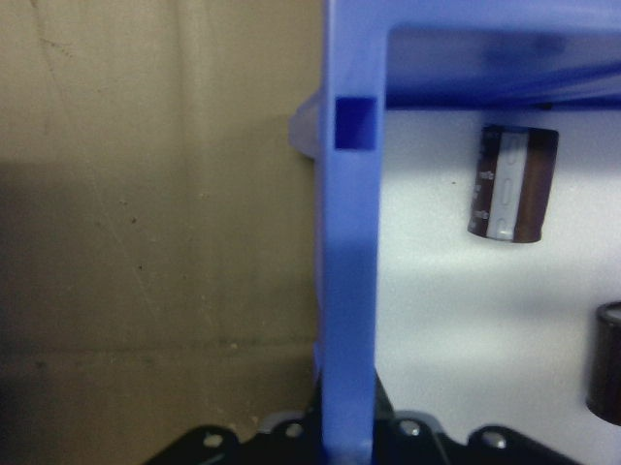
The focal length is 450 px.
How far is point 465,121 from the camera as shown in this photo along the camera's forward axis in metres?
0.24

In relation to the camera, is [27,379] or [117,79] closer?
[117,79]

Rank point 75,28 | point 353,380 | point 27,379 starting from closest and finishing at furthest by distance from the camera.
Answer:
point 353,380 → point 75,28 → point 27,379

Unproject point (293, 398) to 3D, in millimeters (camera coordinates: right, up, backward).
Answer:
(-13, -102, -273)

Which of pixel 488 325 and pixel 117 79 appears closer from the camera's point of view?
pixel 117 79

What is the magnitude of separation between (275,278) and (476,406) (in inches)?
6.04

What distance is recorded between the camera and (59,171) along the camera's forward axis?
0.754 ft

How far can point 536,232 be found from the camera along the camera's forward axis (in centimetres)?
24.3

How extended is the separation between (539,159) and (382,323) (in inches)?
4.83

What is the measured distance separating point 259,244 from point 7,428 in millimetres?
182

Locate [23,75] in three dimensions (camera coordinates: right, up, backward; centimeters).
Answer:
(-14.2, 7.7, -21.8)

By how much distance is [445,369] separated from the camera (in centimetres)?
27.5

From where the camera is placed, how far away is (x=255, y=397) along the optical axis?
10.61 inches

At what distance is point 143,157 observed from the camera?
23.2cm

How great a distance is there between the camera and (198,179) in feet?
0.78

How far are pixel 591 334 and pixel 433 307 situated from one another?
0.11 meters

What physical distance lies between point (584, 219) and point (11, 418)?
1.158 feet

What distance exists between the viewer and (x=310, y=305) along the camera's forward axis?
26.0cm

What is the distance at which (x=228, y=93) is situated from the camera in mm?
230

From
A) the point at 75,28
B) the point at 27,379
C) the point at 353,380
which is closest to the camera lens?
the point at 353,380

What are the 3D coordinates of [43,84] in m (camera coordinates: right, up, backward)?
(-0.134, 0.073, -0.220)

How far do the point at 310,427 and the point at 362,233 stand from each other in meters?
0.05
